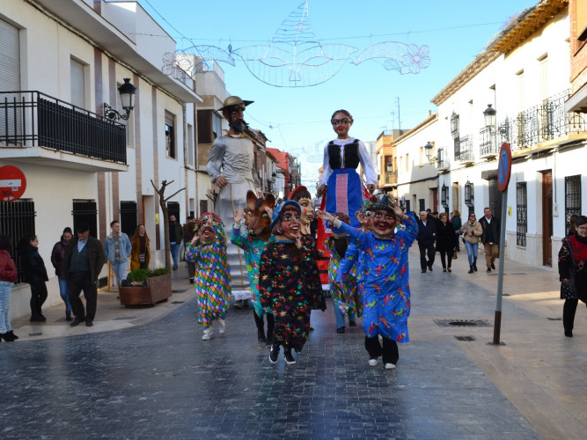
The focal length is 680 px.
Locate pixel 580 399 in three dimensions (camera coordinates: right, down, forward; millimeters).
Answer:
(2496, 1558, 5861)

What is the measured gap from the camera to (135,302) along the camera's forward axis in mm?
12616

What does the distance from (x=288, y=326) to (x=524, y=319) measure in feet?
15.9

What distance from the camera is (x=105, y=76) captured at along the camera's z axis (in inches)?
668

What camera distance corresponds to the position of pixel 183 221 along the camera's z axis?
24.7 m

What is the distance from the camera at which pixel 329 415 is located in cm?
545

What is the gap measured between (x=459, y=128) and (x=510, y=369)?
956 inches

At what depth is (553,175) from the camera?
18.3 meters

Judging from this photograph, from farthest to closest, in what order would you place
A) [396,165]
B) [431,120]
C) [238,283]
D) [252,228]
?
[396,165], [431,120], [238,283], [252,228]

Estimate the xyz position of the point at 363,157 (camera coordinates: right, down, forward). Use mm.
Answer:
(1007, -899, 9693)

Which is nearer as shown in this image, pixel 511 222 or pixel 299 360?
pixel 299 360

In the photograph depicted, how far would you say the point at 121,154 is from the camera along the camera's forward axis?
52.8 ft

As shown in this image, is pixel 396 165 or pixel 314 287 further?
pixel 396 165

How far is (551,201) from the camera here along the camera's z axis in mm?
19091

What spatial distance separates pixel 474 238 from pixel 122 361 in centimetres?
1191

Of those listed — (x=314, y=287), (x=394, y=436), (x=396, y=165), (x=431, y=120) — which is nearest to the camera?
(x=394, y=436)

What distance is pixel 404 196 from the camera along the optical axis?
156 feet

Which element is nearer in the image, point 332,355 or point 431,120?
point 332,355

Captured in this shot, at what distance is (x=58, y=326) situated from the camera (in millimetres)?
10969

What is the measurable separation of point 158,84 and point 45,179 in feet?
30.2

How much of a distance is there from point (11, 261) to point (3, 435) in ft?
16.6

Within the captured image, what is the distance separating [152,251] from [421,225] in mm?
8256

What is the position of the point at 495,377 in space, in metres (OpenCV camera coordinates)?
(1.97, 1.55, 6.61)
